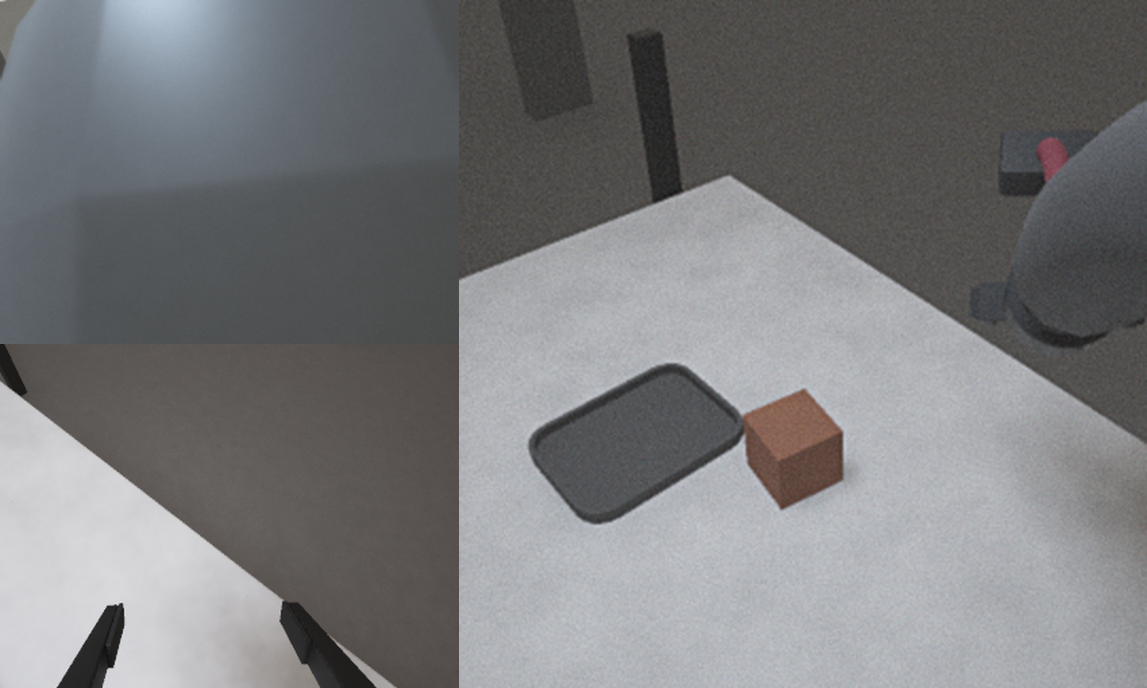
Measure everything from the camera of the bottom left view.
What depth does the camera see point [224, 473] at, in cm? 136.7
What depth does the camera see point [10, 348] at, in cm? 144.5
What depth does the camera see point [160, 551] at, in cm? 24.7
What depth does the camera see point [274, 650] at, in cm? 23.2
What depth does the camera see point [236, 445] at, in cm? 146.5
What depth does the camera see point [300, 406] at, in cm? 171.2
